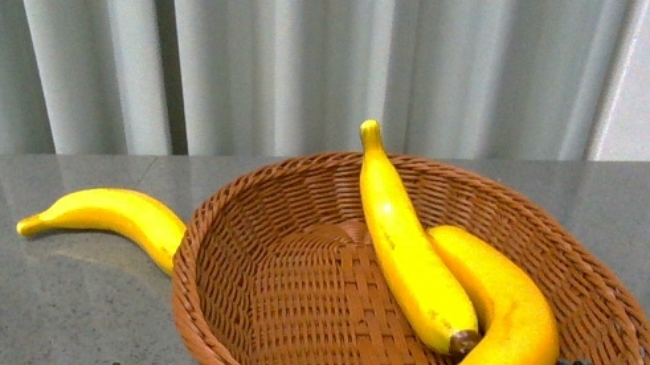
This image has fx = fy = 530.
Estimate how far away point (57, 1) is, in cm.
60.0
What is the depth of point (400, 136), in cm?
68.6
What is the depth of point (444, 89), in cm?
66.0
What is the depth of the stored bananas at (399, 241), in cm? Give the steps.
Physical size ≈ 3.7 cm
Endpoints: (376, 254), (424, 229)
Apparent size = √((424 - 376)² + (254 - 229)²) = 54 px
Depth = focal length × physical size / apparent size = 530 × 3.7 / 54 = 36.3 cm
